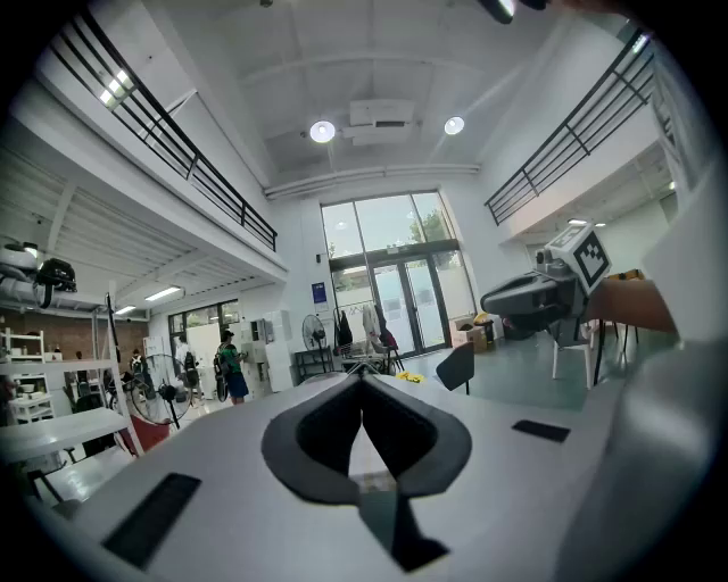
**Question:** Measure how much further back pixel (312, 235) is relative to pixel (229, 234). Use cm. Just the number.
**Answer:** 211

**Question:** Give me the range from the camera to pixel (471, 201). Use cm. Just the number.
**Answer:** 427

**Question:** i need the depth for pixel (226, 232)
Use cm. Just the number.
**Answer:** 196

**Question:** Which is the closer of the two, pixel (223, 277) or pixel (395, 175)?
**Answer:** pixel (223, 277)

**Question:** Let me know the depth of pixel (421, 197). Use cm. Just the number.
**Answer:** 462

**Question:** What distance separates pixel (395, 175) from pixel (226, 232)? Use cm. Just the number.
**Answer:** 435

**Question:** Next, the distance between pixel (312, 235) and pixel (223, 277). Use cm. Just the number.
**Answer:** 237

